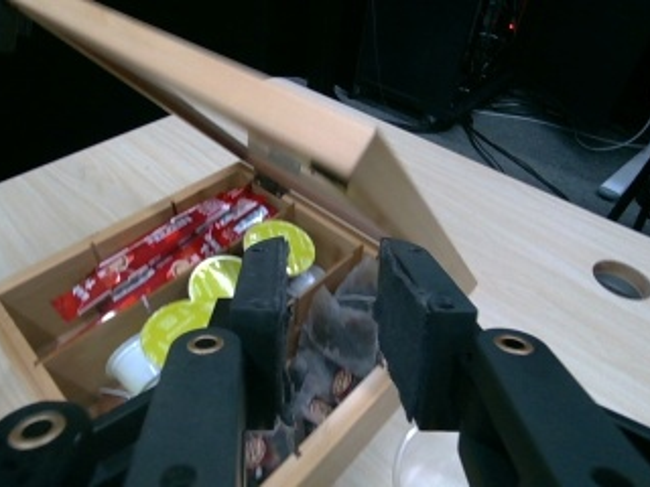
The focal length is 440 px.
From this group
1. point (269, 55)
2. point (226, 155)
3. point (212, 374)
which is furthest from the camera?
point (269, 55)

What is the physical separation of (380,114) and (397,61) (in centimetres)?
22.6

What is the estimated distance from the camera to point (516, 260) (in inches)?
17.25

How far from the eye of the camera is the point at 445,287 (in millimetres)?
80

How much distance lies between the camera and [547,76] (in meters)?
1.82

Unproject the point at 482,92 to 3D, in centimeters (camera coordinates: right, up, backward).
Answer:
(67.6, 65.5, -195.3)

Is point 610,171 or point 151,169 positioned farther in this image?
point 610,171

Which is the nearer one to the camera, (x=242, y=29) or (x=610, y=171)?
(x=242, y=29)

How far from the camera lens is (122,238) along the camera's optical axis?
32.1 centimetres

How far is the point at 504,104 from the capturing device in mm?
2141

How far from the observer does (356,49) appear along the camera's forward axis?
6.035 ft

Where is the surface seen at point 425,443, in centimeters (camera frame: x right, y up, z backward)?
(4.9, -9.8, -21.9)

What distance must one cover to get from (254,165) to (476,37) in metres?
1.63

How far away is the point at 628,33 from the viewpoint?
1.47 m

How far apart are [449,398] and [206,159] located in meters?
0.50

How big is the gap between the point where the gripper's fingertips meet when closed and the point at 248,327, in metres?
0.04

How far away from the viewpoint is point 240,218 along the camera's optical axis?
1.115 feet

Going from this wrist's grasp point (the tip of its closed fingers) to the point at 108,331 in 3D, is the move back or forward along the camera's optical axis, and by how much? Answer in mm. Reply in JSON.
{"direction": "forward", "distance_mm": 151}

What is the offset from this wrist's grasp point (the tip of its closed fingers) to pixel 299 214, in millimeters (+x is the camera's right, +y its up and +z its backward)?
(-22, 30, -242)

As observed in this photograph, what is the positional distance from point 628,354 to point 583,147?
1828 mm

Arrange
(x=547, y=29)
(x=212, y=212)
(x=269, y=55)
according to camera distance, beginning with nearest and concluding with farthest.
1. (x=212, y=212)
2. (x=269, y=55)
3. (x=547, y=29)

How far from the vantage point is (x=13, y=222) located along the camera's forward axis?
42.3 cm

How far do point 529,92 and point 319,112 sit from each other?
7.728ft

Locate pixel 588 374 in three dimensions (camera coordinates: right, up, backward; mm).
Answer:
(201, -101, -352)

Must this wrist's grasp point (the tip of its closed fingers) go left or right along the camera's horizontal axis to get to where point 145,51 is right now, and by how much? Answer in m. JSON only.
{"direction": "left", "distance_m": 0.060}

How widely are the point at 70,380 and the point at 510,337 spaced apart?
0.892ft
